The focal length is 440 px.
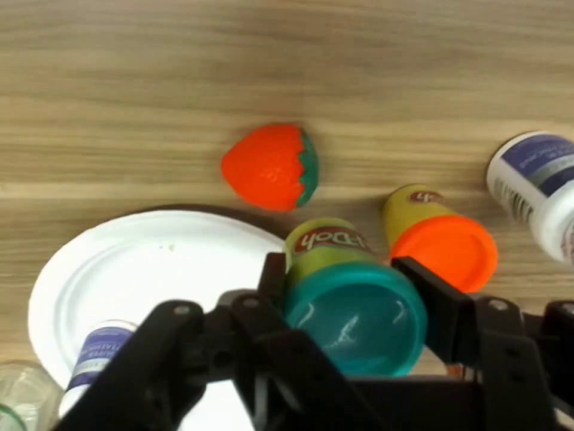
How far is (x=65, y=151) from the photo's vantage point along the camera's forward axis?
244 mm

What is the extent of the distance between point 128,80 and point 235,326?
162 millimetres

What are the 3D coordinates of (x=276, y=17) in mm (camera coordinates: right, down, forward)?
(-5, -96, 213)

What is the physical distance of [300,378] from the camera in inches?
3.44

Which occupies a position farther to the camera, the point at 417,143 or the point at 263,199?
the point at 417,143

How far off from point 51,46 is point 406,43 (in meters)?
0.178

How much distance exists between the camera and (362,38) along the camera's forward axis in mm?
220

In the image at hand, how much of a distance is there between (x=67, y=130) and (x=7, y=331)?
0.176m

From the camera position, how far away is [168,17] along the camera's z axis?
0.211 meters

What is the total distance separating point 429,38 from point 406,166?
0.069 meters

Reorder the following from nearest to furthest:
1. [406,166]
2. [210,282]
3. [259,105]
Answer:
[259,105] → [406,166] → [210,282]

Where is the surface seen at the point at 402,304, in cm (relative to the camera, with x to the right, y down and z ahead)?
(3.7, 2.9, 14.5)

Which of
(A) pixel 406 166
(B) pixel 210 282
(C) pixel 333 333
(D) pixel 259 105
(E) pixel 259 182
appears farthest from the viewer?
(B) pixel 210 282

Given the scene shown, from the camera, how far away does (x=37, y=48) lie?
21.5 centimetres

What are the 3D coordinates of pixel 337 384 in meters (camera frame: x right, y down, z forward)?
(0.010, 0.033, 0.086)

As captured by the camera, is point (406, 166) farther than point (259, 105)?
Yes

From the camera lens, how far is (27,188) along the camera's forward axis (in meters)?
0.255

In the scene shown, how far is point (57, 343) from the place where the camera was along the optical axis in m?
0.294

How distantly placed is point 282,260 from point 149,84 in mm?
133

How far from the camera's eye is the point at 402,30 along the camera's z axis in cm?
21.9

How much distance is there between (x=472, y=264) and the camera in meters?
0.227

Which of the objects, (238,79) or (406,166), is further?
(406,166)

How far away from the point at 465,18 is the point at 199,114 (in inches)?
5.53
